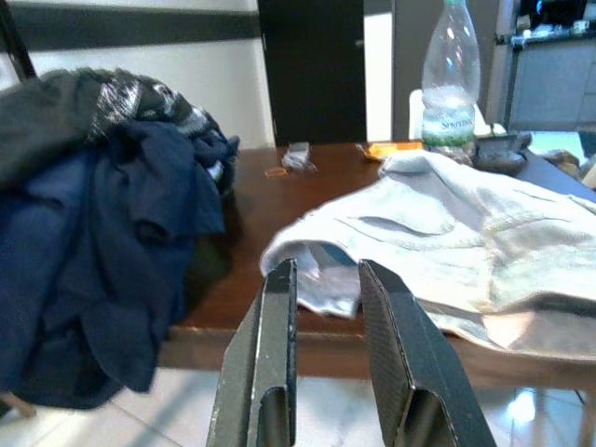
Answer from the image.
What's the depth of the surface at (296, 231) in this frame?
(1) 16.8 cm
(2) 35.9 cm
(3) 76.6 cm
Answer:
(2) 35.9 cm
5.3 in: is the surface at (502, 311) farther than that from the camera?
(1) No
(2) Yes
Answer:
(2) Yes
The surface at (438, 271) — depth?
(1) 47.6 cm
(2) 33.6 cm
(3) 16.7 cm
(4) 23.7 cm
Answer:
(2) 33.6 cm
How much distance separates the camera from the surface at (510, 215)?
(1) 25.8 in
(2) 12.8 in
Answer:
(2) 12.8 in
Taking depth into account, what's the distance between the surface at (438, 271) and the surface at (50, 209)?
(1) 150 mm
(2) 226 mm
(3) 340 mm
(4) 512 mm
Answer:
(3) 340 mm
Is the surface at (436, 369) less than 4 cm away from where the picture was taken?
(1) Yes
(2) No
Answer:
(2) No
